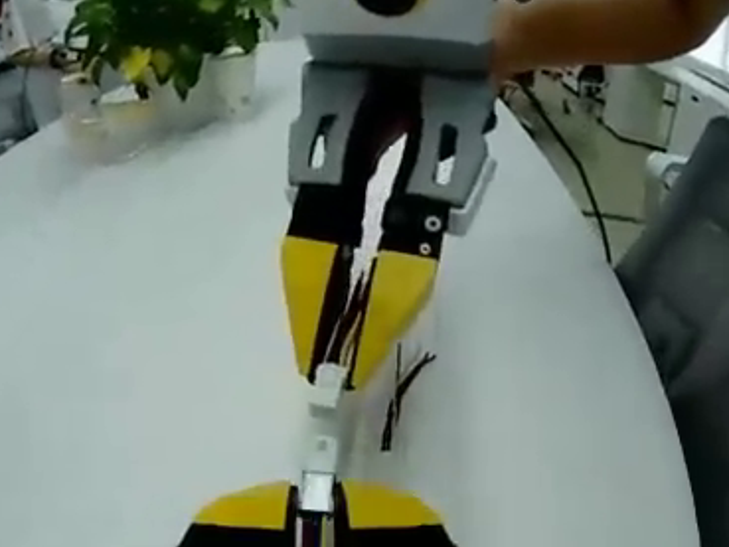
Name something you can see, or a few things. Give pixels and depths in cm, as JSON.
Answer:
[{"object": "plug", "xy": [328, 384], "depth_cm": 13.6}, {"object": "white table", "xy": [50, 352], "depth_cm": 25.2}]

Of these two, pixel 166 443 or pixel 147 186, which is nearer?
pixel 166 443

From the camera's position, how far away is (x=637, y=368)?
244 mm

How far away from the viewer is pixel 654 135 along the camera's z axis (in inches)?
120.71

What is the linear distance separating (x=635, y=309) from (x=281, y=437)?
11.93 inches

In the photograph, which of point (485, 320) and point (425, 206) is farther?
point (485, 320)

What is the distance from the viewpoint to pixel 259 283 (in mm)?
316

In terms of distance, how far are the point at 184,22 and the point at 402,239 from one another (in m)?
0.610

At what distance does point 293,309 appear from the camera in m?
0.144

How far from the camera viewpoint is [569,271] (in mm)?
328

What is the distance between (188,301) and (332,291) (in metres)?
0.197

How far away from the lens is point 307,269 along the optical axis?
14.6 cm

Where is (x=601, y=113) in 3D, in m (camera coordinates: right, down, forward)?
(2.482, -1.649, 3.583)

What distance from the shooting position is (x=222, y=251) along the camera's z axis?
0.352 meters

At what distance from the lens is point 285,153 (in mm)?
528

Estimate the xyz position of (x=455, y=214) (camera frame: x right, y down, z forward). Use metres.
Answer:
(0.033, -0.021, 0.147)

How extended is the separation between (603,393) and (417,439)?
0.128 m

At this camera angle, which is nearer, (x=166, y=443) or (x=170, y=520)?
(x=170, y=520)
